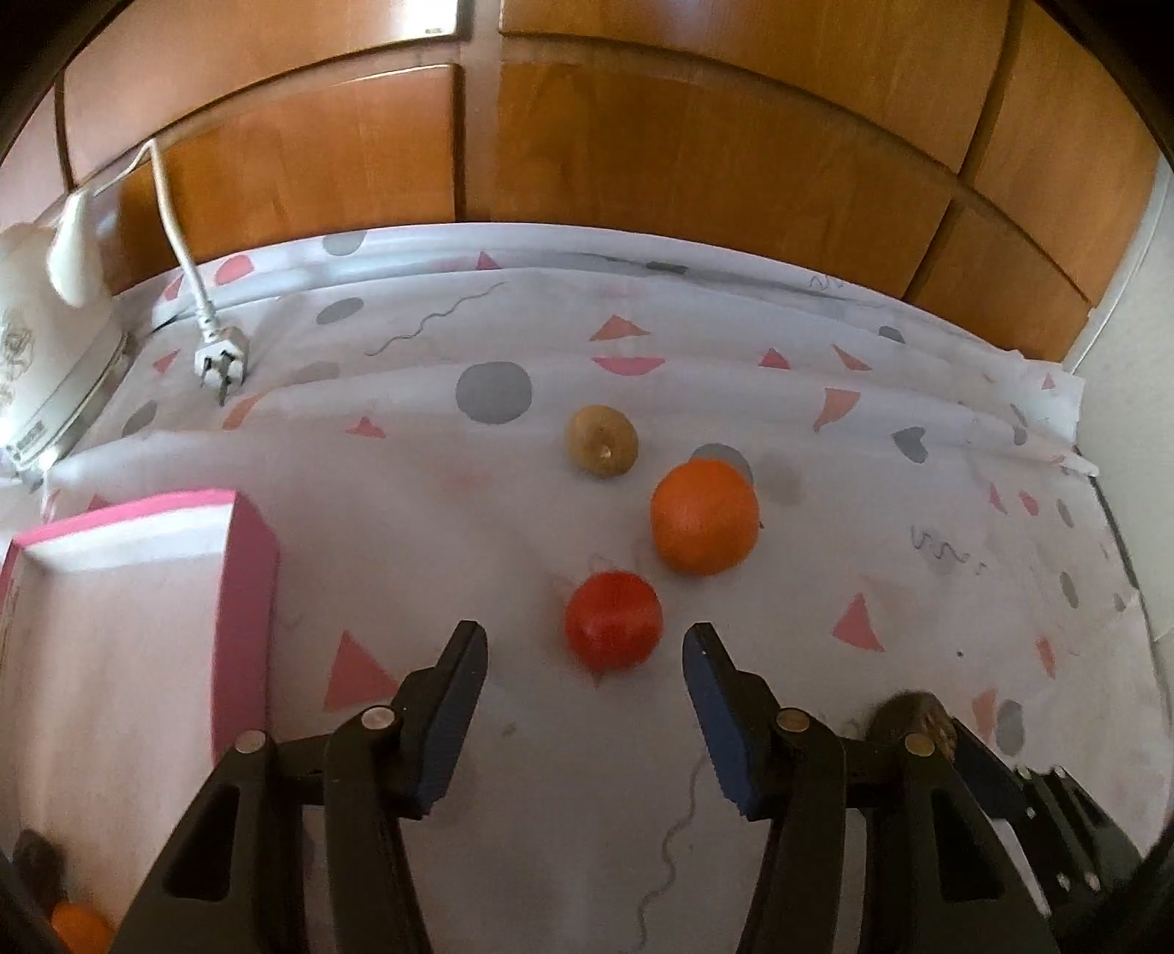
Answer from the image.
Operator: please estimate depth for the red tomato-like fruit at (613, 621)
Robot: Approximately 121 mm
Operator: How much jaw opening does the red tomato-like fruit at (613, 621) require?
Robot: Approximately 29 mm
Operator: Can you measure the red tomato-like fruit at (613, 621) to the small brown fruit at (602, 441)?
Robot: Approximately 69 mm
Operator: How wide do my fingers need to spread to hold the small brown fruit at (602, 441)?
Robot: Approximately 27 mm
